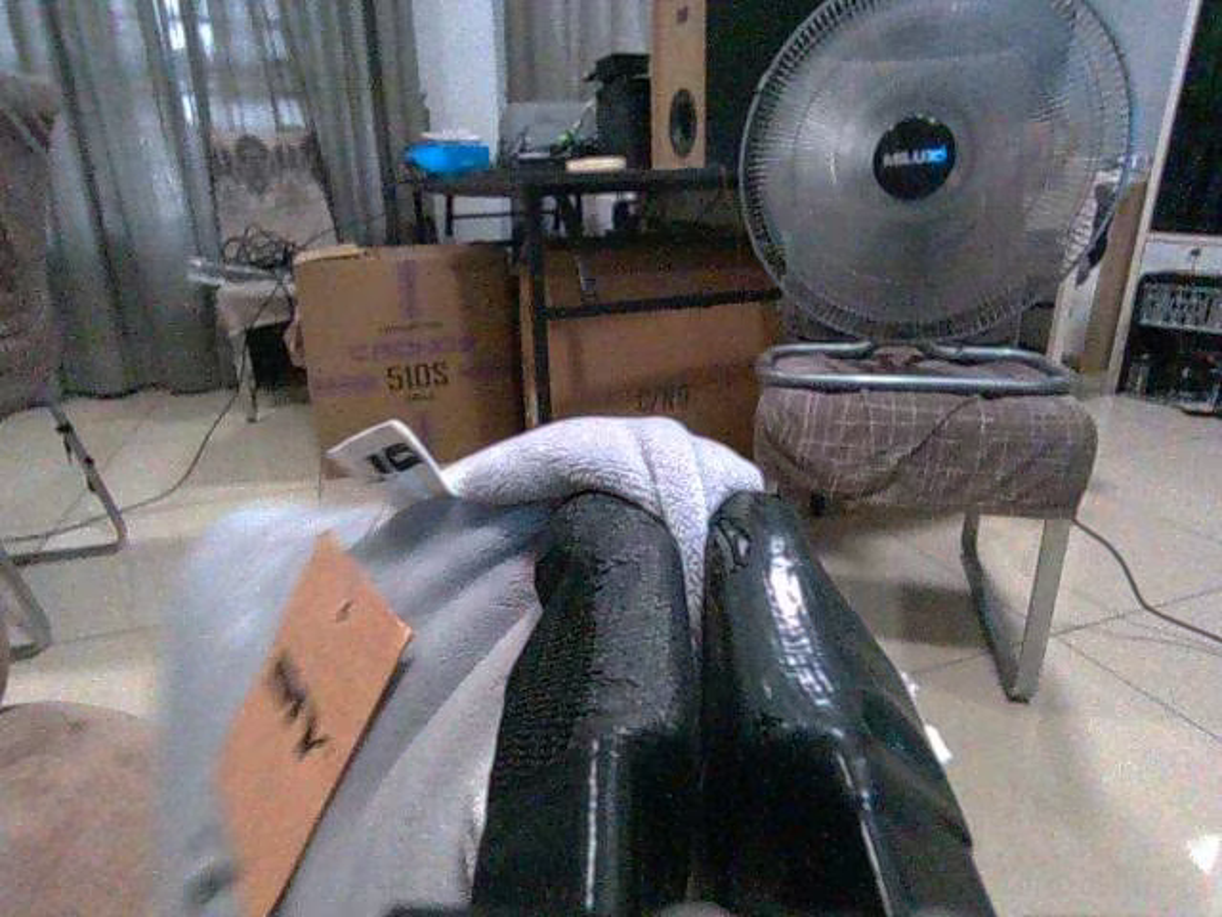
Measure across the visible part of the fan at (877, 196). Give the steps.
True size ≈ 45.0 cm
Edges: (743, 196), (1119, 196)
Size in pixels = 1119 - 743 = 376 px
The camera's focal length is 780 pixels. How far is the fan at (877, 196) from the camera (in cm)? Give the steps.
Depth = focal length * true size / size in pixels = 780 * 45.0 / 376 = 93.4 cm
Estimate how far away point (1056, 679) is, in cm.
106.3
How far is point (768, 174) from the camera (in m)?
1.022
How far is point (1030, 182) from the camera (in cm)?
93.1
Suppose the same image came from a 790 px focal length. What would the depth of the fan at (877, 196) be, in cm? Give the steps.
Depth = focal length * true size / size in pixels = 790 * 45.0 / 376 = 94.5 cm
